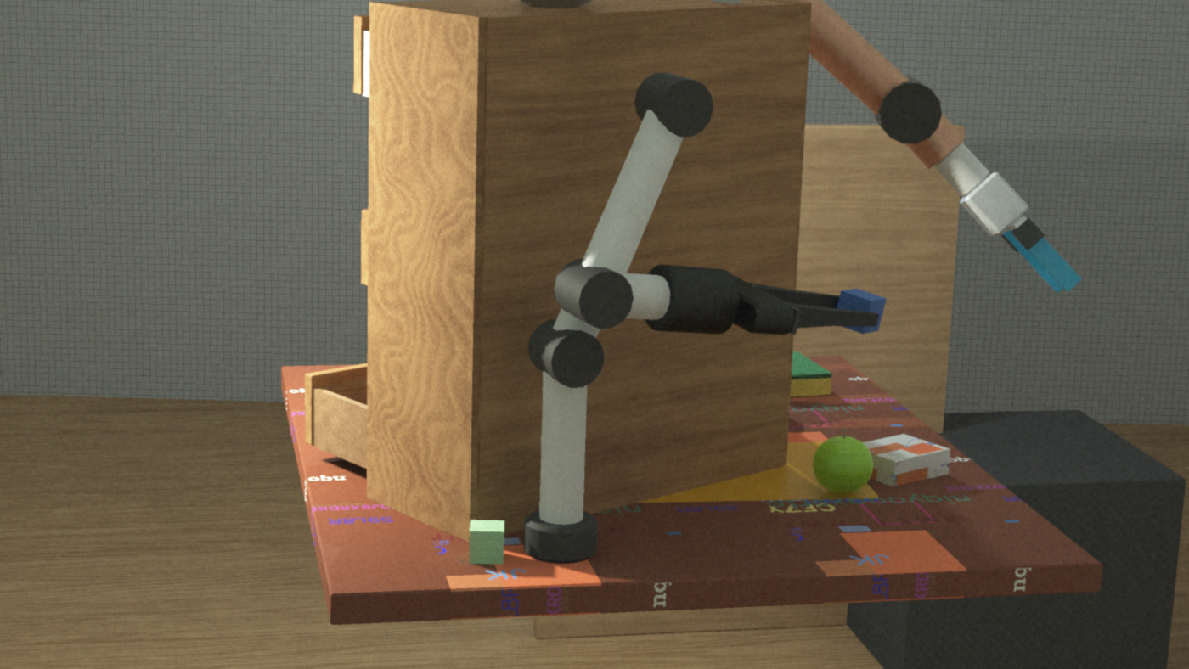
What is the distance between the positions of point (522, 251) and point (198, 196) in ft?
12.71

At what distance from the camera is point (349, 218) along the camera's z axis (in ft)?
18.79

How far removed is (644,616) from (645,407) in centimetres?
215.3

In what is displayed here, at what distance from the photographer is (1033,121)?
5.69m

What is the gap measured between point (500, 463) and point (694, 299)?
0.26 meters

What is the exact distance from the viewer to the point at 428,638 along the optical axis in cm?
418.2

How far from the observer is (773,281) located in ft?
7.27

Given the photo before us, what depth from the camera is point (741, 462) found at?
2.24 m

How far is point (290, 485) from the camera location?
16.784ft

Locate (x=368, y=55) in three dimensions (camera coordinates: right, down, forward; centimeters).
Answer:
(-22.3, -27.5, 207.7)

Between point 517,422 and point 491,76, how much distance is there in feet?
1.10

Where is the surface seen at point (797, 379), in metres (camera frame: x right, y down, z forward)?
(0.247, 0.055, 2.562)

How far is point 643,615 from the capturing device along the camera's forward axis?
4222mm

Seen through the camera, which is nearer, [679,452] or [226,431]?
[679,452]

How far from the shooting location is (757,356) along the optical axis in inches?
87.48

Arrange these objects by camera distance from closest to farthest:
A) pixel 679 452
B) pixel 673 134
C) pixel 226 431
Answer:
pixel 673 134, pixel 679 452, pixel 226 431

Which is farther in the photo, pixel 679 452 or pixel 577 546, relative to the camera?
pixel 679 452
